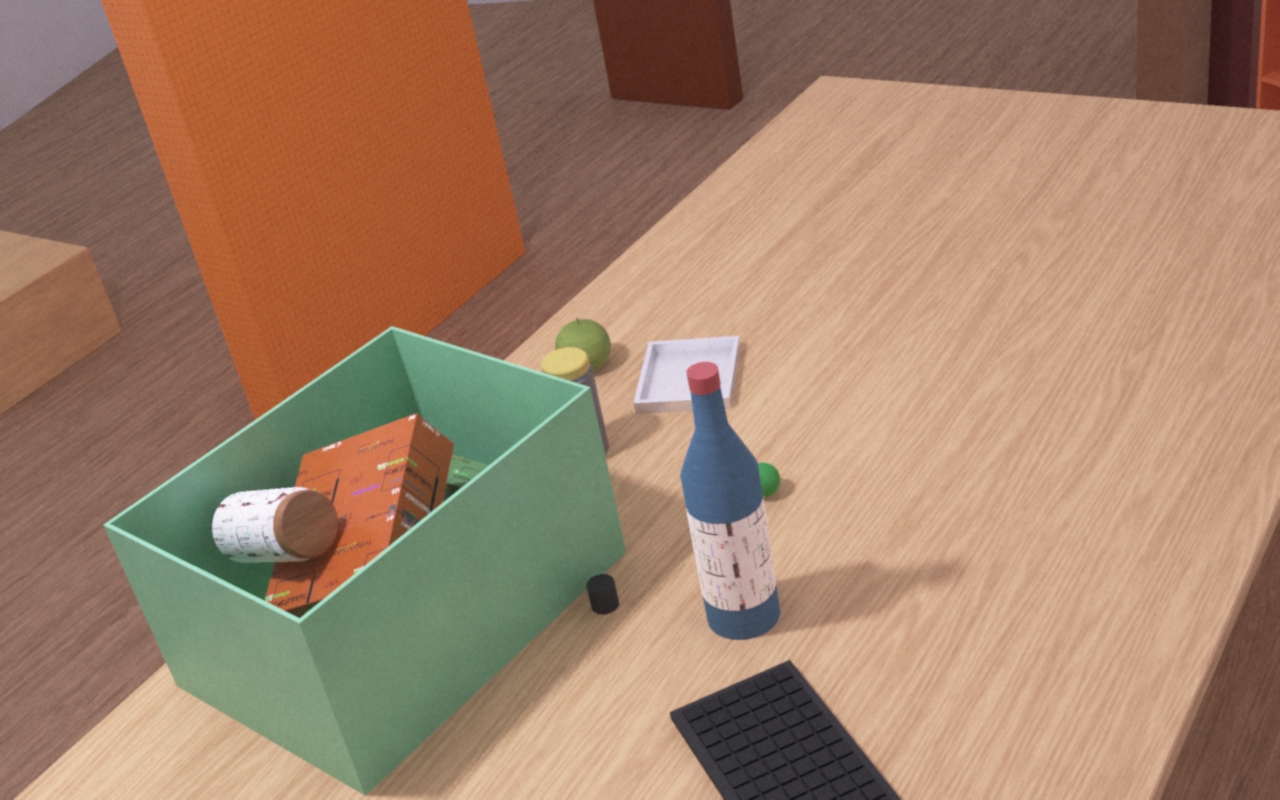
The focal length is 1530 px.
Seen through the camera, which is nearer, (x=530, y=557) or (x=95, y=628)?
(x=530, y=557)

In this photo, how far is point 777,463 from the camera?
1.780 m

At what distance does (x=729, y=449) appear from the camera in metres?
1.437

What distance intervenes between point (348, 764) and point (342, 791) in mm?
42

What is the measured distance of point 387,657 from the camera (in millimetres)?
1429

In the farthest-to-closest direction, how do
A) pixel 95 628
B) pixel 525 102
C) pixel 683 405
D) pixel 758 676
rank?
pixel 525 102 > pixel 95 628 > pixel 683 405 > pixel 758 676

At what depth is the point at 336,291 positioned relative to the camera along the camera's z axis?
125.54 inches

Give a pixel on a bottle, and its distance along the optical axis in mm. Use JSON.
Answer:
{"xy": [727, 517], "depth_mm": 1457}

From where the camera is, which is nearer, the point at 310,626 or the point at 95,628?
the point at 310,626

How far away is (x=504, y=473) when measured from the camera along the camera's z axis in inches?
58.93

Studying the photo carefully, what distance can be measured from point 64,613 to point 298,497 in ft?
5.044

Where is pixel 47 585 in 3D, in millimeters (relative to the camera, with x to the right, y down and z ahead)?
(-1122, 351, 2902)

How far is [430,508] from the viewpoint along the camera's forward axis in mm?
1549

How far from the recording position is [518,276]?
362.4 cm

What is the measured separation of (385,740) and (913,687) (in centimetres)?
50.3

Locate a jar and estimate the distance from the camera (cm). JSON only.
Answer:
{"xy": [275, 525], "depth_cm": 148.7}

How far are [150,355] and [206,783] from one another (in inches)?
89.45

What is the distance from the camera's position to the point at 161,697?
1616 mm

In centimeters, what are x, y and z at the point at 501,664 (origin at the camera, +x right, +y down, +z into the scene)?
(-14.1, 27.0, 156.5)
